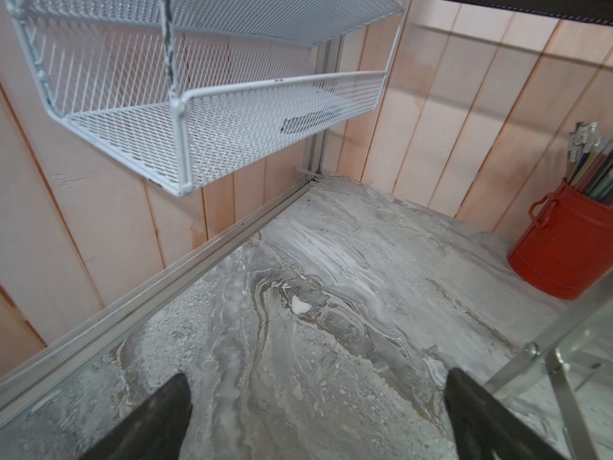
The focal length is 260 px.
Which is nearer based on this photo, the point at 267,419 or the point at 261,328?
the point at 267,419

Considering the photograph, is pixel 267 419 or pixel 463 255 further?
pixel 463 255

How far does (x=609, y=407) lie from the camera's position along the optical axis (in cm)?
21.1

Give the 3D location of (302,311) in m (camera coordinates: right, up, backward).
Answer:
(-0.003, -0.076, -0.253)

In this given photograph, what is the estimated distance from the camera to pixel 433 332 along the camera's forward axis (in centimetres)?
25.1

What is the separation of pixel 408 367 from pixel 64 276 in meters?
0.305

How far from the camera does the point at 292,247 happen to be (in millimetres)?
323

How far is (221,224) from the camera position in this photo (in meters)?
0.374

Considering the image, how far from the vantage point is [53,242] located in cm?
21.1

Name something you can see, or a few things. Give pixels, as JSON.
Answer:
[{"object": "white mesh organiser", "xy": [235, 119]}]

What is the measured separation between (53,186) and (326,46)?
0.386m

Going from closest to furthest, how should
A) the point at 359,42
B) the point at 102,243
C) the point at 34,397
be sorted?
the point at 34,397
the point at 102,243
the point at 359,42

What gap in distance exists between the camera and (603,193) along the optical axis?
10.03 inches

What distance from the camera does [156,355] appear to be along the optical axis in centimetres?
20.5

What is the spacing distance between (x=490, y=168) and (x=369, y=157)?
19.9 cm

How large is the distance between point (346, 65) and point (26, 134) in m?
0.420

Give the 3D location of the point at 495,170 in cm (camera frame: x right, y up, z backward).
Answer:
(30.5, 8.8, -40.2)

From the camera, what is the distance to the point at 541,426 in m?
0.194
